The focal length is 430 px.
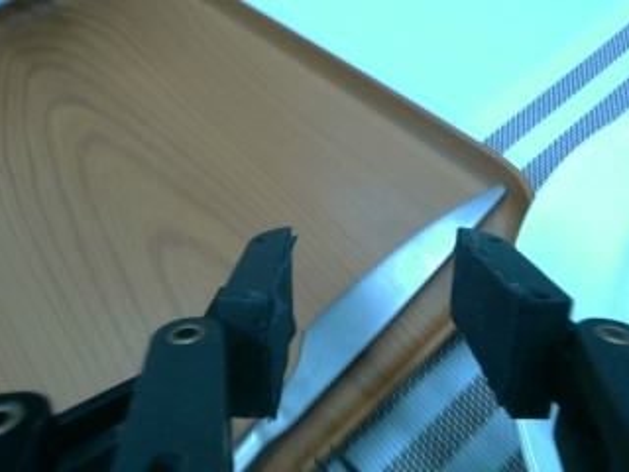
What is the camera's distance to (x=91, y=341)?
16.9 cm

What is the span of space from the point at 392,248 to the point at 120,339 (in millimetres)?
110

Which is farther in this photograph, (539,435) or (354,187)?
(354,187)

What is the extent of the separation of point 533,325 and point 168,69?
0.831 ft

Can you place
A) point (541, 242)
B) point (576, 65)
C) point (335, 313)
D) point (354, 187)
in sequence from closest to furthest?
point (541, 242)
point (335, 313)
point (354, 187)
point (576, 65)

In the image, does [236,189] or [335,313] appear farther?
[236,189]

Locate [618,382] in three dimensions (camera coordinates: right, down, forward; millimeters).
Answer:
(40, 19, 54)

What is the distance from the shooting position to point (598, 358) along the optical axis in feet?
0.192

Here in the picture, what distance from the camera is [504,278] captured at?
2.95 inches

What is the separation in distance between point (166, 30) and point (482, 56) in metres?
0.200

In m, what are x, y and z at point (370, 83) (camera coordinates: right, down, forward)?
(0.028, -0.075, 0.209)

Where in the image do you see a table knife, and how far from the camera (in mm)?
(384, 286), 154 mm

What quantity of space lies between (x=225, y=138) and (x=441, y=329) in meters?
0.140

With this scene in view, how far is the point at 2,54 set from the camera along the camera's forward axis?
300 mm

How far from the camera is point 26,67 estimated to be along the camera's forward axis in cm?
28.6

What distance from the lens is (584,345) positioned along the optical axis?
0.203ft

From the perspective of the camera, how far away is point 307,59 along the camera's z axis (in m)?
0.237

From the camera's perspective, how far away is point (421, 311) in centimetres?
14.8
